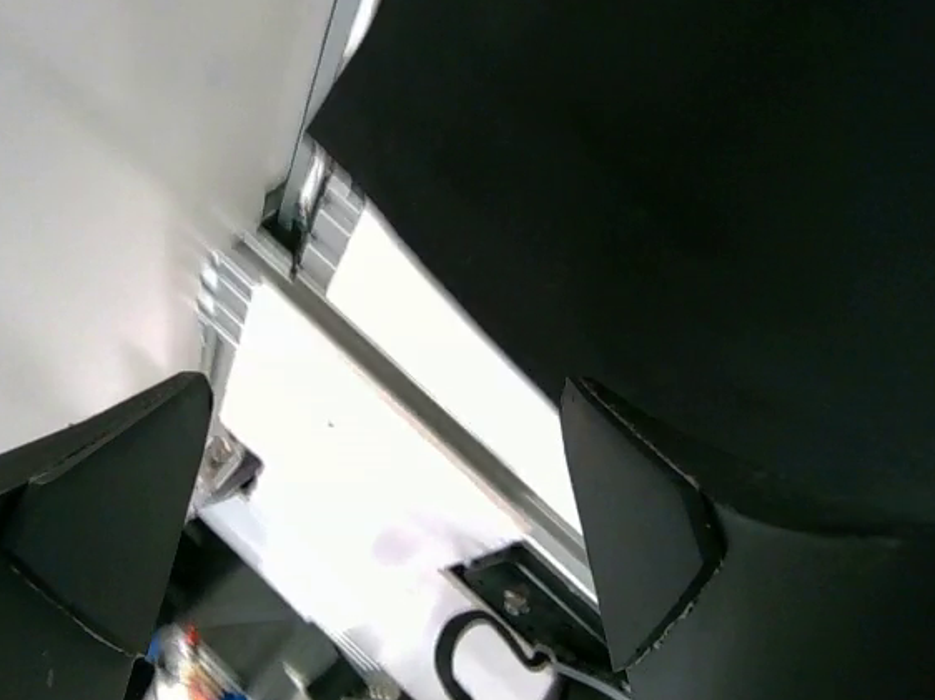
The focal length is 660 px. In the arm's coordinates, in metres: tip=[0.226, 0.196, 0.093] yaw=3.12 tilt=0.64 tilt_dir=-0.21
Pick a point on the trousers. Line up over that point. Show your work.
Trousers: at (684, 160)
Going straight down, the gripper lands at: (560, 205)
Offset right in the image ~ 0.031 m
Offset up in the image ~ 0.028 m
Image right, in the arm's axes = (cos(yaw), sin(yaw)) = (cos(3.12), sin(3.12)) = (-1.000, 0.022)
Image up, in the arm's axes = (-sin(yaw), cos(yaw)) = (-0.022, -1.000)
Move = offset right * image right + offset up * image up = 0.031 * (-1.000, 0.022) + 0.028 * (-0.022, -1.000) = (-0.032, -0.027) m
Target = tip + move = (0.226, 0.196) + (-0.032, -0.027) = (0.194, 0.169) m
Distance to move = sqrt((-0.032)**2 + (-0.027)**2) = 0.042 m
Lined up already (within 0.02 m)? 0.042 >= 0.02, so no
